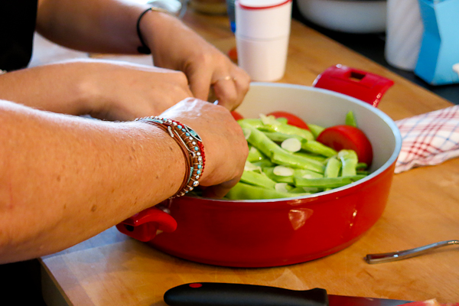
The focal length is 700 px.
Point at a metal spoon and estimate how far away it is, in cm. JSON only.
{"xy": [406, 252], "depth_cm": 73.5}
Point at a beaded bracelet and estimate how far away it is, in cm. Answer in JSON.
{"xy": [187, 148], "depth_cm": 63.8}
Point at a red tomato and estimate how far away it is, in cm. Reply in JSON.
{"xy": [347, 141], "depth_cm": 85.3}
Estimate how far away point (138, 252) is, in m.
0.77
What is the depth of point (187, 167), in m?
0.64
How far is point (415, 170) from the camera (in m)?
0.89
